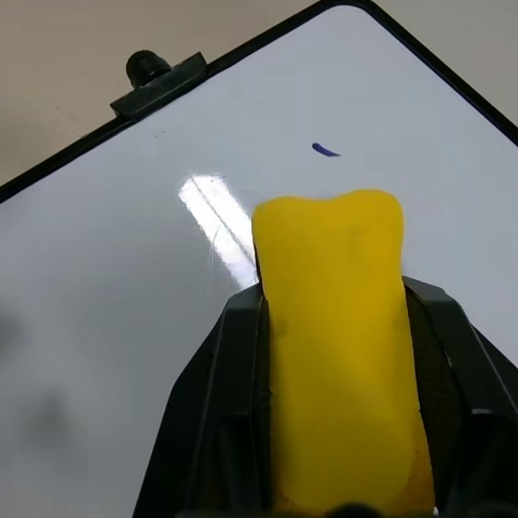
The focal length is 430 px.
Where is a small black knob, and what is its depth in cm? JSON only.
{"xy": [146, 65], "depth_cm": 13.0}
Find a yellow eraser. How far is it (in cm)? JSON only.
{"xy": [346, 434], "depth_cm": 7.5}
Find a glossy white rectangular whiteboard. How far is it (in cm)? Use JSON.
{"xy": [64, 380], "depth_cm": 10.2}
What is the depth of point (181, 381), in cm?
6.7
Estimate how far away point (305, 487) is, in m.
0.072
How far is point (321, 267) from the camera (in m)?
0.089
